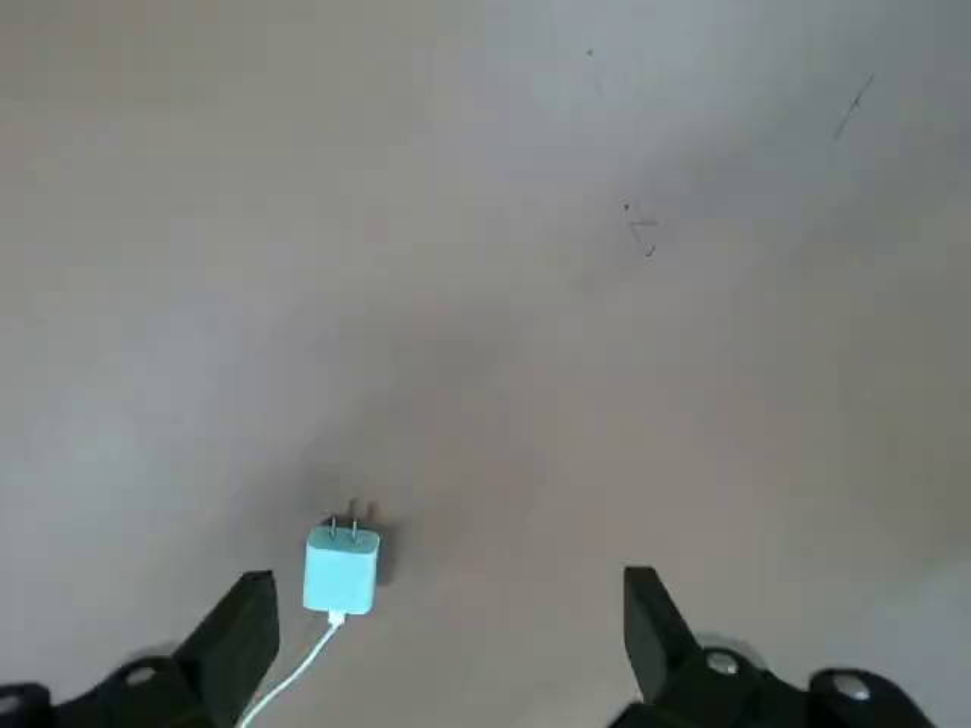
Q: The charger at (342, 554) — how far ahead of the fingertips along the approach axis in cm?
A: 18.4 centimeters more.
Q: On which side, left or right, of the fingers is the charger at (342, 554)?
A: Hmm, left.
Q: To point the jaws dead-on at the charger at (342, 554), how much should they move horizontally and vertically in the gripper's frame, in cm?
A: Shift 7.9 centimeters to the left and 7.9 centimeters down.
